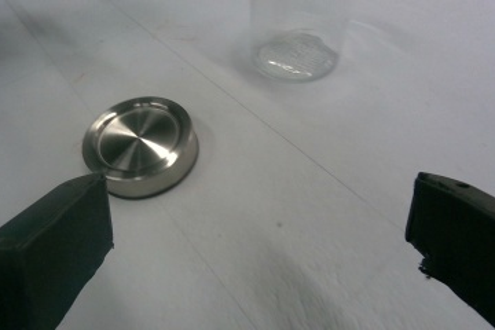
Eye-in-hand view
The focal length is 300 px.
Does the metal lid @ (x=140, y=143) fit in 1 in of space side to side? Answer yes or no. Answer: no
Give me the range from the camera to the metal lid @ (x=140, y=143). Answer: Maybe 18.9 cm.
